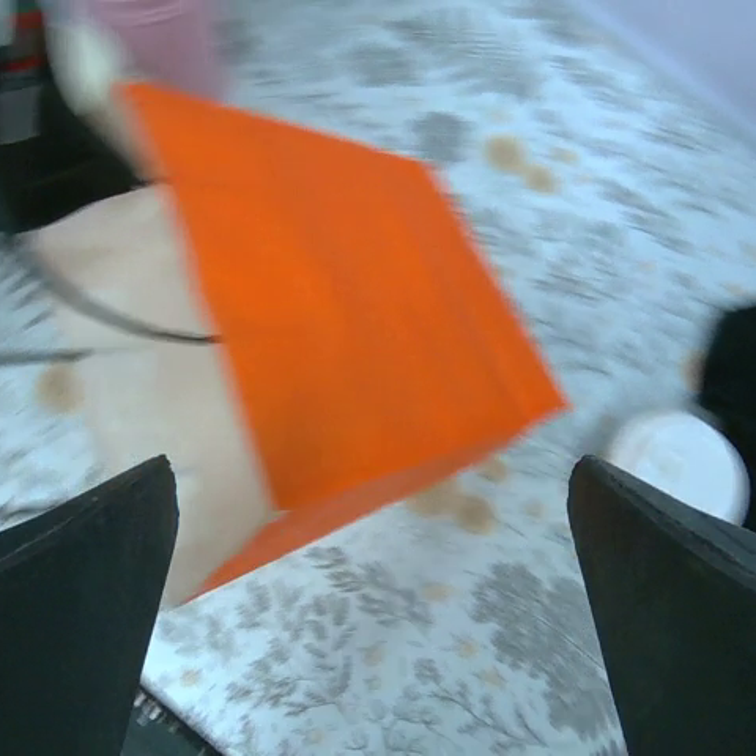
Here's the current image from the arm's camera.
### Is the target, the round white plastic lid, left or right of where the fingers are?
right

### What distance separates the round white plastic lid from the camera, in cm? Round it.
44

